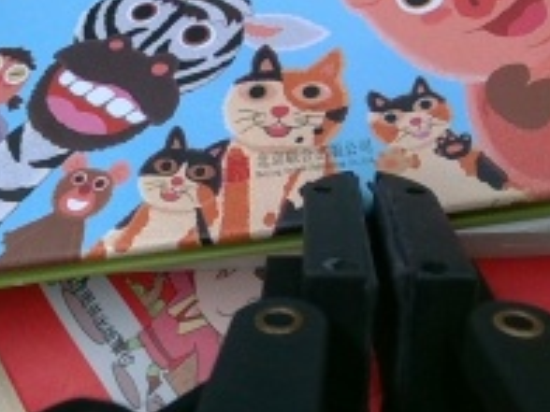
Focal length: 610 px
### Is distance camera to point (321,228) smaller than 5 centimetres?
No.

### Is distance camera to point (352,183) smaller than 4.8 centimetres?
No.

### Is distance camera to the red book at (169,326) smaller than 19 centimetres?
Yes.

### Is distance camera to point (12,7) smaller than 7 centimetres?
No.

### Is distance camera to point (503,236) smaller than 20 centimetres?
Yes.

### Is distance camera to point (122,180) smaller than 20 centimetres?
Yes.

